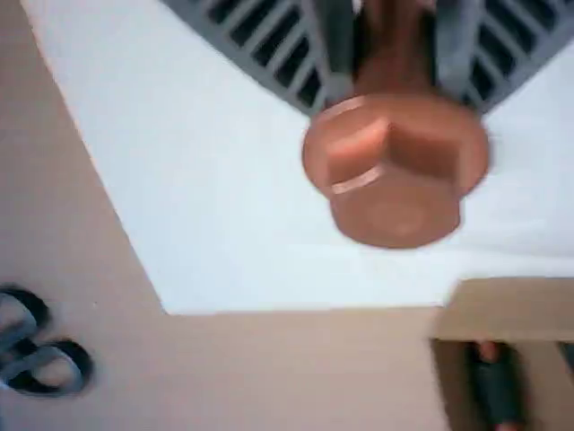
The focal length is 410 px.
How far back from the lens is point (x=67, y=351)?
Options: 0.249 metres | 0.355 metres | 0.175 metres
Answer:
0.249 metres
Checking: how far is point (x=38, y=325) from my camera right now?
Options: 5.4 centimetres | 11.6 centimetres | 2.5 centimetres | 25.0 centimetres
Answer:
25.0 centimetres
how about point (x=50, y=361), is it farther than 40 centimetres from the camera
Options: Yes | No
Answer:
No
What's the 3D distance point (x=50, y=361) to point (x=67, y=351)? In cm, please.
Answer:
1.0 centimetres
